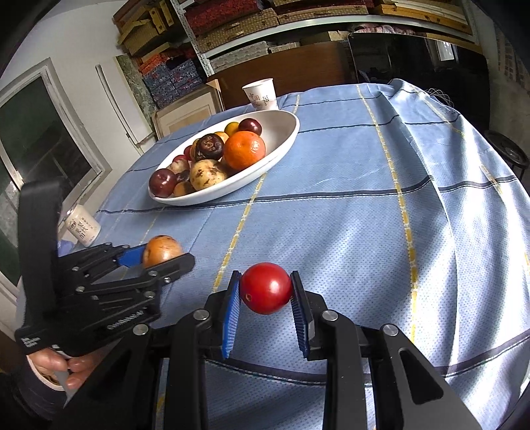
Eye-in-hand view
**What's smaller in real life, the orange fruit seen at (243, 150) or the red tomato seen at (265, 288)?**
The red tomato

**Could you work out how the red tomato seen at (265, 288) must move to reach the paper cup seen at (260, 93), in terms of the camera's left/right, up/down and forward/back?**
Left 0.5 inches, up 12.8 inches, forward 11.1 inches

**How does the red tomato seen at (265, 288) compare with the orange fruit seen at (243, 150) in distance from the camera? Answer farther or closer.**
Closer

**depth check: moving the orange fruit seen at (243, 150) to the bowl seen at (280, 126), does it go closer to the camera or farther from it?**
Farther

